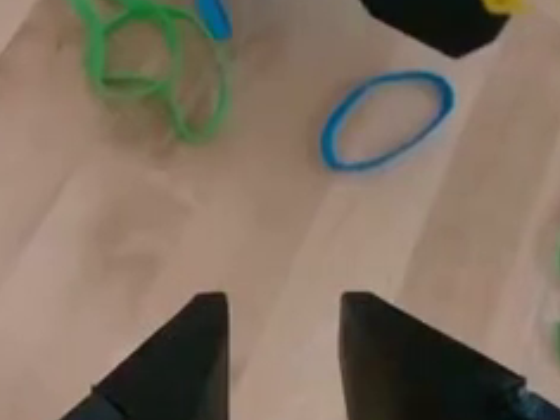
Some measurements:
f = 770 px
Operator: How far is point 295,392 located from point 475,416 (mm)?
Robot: About 239 millimetres.
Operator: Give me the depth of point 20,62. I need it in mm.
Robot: About 288 millimetres.
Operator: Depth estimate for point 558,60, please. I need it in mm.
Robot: About 403 millimetres.
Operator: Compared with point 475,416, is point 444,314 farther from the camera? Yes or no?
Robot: Yes.
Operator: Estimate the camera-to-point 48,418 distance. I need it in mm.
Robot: About 264 millimetres.
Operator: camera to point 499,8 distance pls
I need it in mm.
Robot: About 241 millimetres.
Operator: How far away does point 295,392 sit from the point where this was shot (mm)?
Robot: About 304 millimetres.
